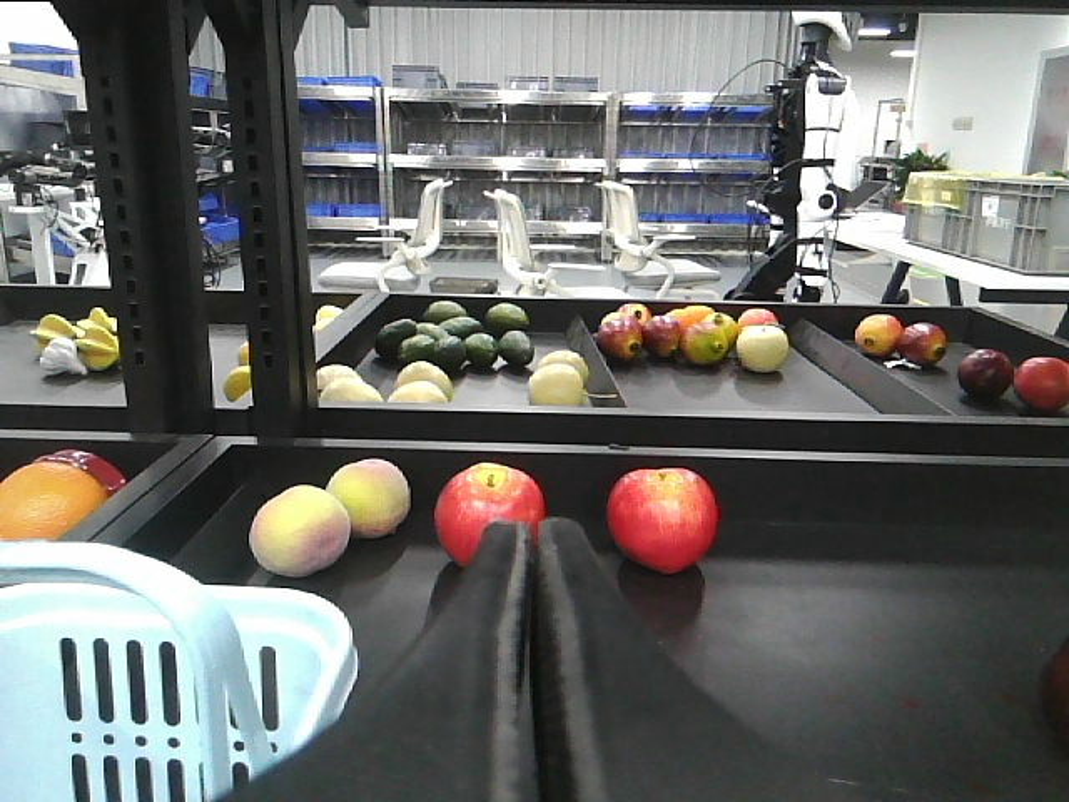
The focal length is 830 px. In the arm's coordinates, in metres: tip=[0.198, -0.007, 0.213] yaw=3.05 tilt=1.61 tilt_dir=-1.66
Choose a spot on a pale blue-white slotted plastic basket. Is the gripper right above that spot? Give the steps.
Pale blue-white slotted plastic basket: pixel (157, 685)
Where the gripper would land: below the image
Offset right in the image ~ -0.167 m
Offset up in the image ~ 0.233 m
Image right, in the arm's axes = (cos(yaw), sin(yaw)) = (cos(3.05), sin(3.05)) = (-0.996, 0.091)
Image up, in the arm's axes = (-sin(yaw), cos(yaw)) = (-0.091, -0.996)
Move = offset right * image right + offset up * image up = -0.167 * (-0.996, 0.091) + 0.233 * (-0.091, -0.996) = (0.145, -0.247) m
New position = tip + move = (0.198, -0.007) + (0.145, -0.247) = (0.343, -0.254) m
Length of the move = sqrt(0.145**2 + (-0.247)**2) = 0.286 m
Lined up (within 0.02 m)? 0.286 >= 0.02, so no
